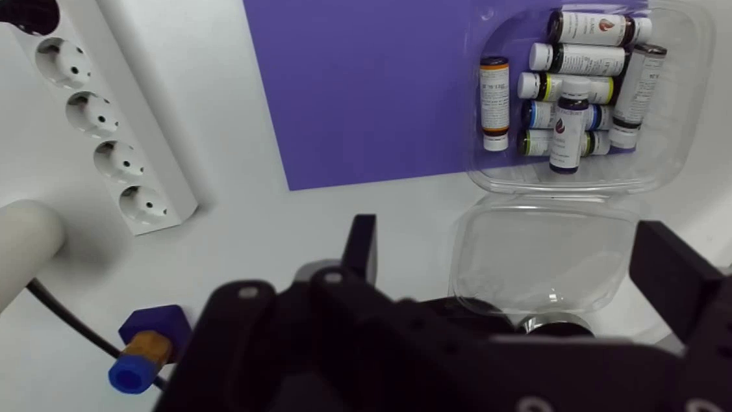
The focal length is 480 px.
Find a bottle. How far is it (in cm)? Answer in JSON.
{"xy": [575, 27], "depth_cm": 37.0}
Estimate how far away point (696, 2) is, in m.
0.401
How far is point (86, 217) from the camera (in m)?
0.463
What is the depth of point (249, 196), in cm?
45.8
